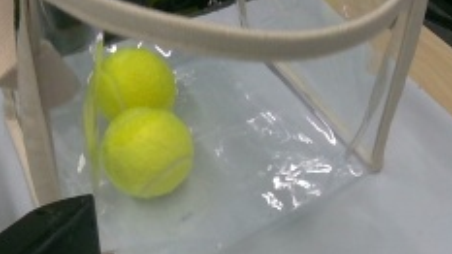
Operator: If the tennis ball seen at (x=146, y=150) is the target, which direction of camera turn would correct the aim, left or right?
Robot: left
Operator: Does the tennis ball come before or after the image centre in a left-to-right scan?
Robot: before
